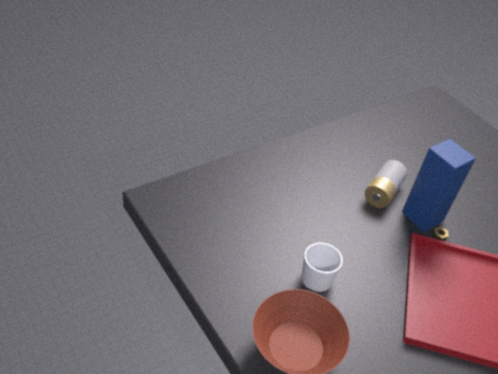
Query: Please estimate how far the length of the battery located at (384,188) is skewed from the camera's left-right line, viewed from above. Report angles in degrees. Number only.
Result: 57
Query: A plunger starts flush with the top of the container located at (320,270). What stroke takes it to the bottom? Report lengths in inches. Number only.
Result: 1.2
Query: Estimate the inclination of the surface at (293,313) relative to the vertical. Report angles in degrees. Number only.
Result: 34
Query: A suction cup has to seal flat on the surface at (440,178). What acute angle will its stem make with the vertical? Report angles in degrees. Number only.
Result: 90
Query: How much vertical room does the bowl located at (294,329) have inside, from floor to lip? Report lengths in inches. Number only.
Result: 1.1
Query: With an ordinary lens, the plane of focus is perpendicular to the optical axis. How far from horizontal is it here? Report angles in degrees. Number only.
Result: 46
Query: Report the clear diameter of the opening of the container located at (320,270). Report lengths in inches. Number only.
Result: 1.5
